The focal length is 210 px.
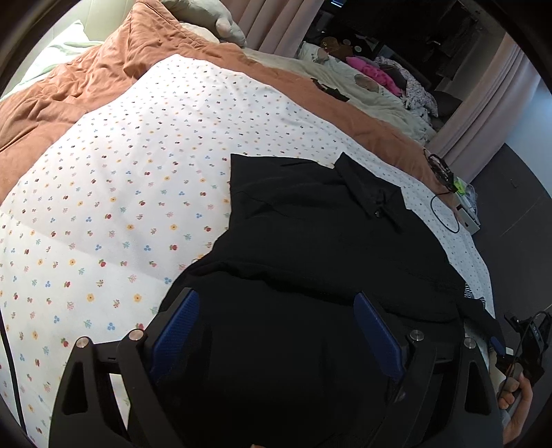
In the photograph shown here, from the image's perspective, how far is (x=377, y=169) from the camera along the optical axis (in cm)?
47.3

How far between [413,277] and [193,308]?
30.8 cm

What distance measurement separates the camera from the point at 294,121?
41.9cm

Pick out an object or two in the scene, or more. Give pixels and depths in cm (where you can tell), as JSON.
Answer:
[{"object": "black shirt", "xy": [331, 241], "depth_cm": 23.1}, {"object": "rust-orange quilt", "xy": [86, 86]}]

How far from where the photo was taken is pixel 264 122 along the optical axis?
1.301 ft

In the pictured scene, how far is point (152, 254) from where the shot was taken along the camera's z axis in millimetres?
171

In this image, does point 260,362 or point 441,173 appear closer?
point 260,362

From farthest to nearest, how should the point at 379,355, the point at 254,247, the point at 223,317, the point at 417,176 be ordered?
the point at 417,176 > the point at 254,247 > the point at 223,317 > the point at 379,355

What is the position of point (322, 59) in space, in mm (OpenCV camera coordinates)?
(282, -1022, 913)

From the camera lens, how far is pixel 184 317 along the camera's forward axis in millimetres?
92

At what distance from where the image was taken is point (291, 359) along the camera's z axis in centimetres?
15.0

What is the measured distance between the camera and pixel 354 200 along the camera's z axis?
31.7cm

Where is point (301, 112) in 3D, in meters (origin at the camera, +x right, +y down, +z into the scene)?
(0.063, -0.285, 0.442)

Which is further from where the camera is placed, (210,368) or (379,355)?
(210,368)

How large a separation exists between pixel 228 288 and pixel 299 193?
0.143m

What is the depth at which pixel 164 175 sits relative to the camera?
0.230 m

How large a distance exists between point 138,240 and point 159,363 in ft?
0.480

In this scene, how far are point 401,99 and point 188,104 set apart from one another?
1.385 m
